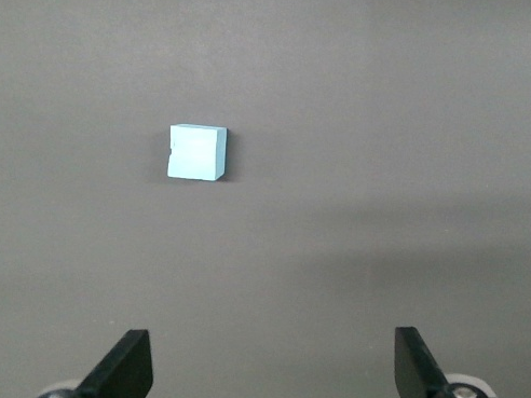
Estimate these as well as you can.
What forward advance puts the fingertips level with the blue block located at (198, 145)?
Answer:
34.6 centimetres.
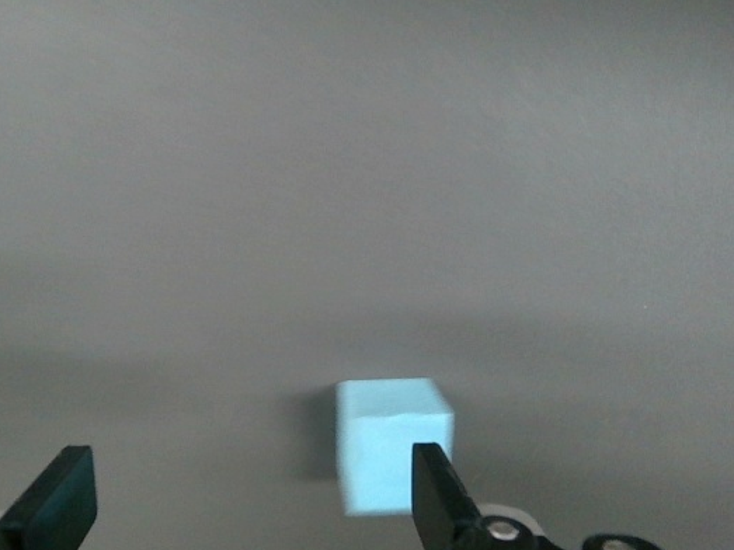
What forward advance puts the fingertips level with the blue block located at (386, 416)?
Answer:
14.4 centimetres.
